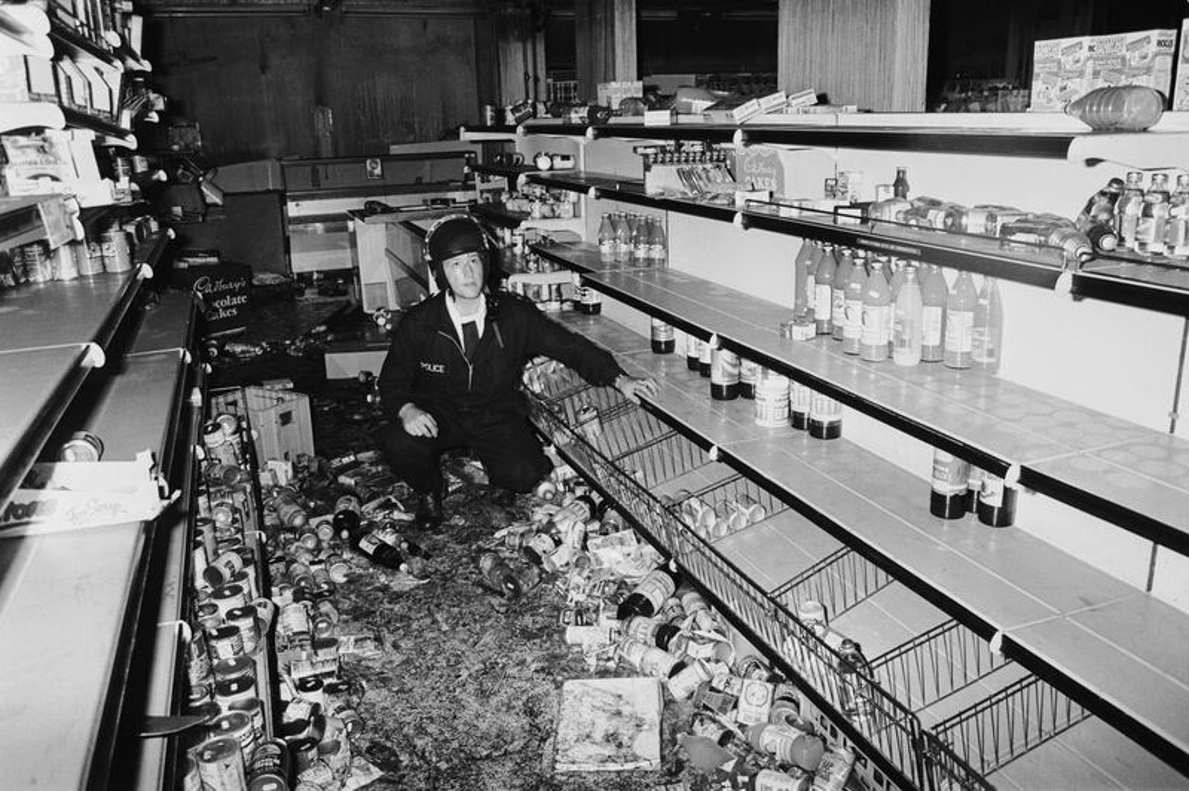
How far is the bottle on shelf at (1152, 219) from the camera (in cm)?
209.2
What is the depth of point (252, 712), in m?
2.920
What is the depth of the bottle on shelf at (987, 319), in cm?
290.2
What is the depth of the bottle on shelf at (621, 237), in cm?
557.0
